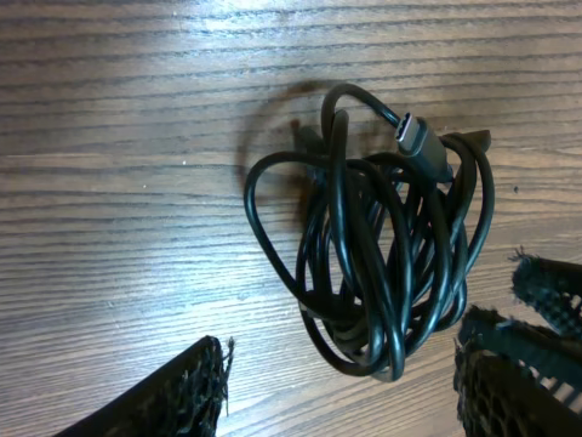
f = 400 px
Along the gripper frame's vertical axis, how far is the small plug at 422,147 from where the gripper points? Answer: Up: 3.5 centimetres
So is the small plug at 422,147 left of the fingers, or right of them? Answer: Right
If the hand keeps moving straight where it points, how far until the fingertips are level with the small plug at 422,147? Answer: 6.0 centimetres
